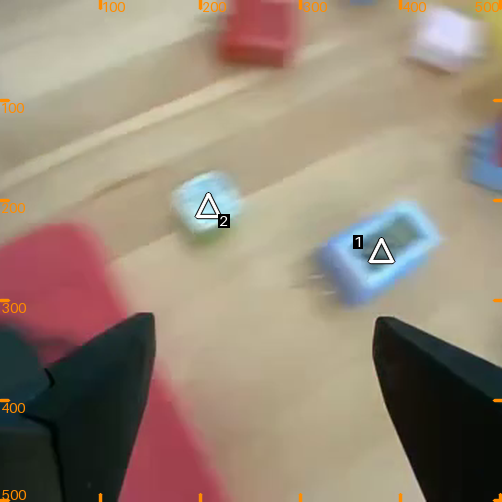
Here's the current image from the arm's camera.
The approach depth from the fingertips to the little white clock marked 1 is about 177 mm.
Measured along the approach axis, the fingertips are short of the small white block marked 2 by 182 mm.
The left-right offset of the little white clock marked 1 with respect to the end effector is 93 mm right.
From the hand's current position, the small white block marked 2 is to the left.
